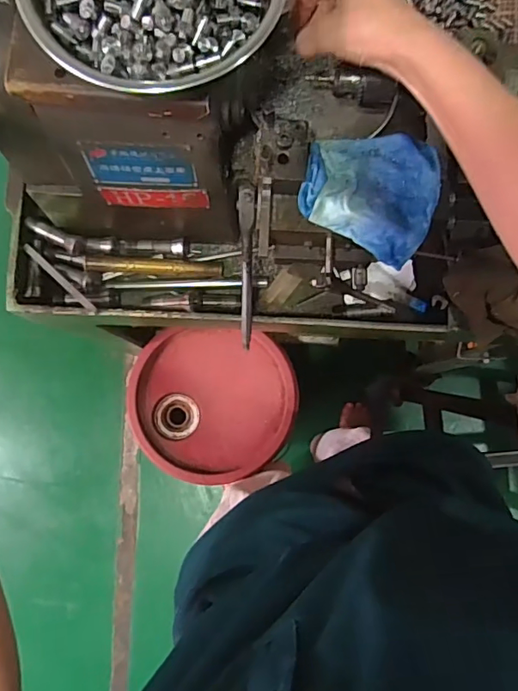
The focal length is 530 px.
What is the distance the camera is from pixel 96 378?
1357mm

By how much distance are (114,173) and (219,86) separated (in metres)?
0.144

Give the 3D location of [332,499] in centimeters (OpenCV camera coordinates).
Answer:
(5.4, 11.4, 39.1)

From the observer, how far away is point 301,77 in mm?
515

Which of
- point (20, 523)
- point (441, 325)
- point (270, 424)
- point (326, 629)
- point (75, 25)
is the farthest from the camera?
point (20, 523)

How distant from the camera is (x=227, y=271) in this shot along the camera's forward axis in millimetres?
661

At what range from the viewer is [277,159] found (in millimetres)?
424

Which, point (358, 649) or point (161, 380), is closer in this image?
point (358, 649)

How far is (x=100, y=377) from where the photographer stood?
1.365m

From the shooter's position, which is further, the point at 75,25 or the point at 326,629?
the point at 75,25

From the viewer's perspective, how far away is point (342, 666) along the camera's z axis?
0.195 m

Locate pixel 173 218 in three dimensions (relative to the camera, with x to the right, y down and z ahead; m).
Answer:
(-0.099, -0.147, 0.618)

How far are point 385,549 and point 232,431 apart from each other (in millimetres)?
696

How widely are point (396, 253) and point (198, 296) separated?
0.275m

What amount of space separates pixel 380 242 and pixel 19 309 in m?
0.432

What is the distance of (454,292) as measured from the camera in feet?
1.979

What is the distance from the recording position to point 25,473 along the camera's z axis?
4.241ft

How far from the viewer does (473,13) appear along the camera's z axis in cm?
65.2

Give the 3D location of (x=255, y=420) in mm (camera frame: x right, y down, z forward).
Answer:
(-6, 136, 953)

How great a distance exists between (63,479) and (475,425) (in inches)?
39.59

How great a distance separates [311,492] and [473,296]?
0.317 meters

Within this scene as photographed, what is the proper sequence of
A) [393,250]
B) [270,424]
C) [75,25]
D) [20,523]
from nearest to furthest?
[75,25], [393,250], [270,424], [20,523]
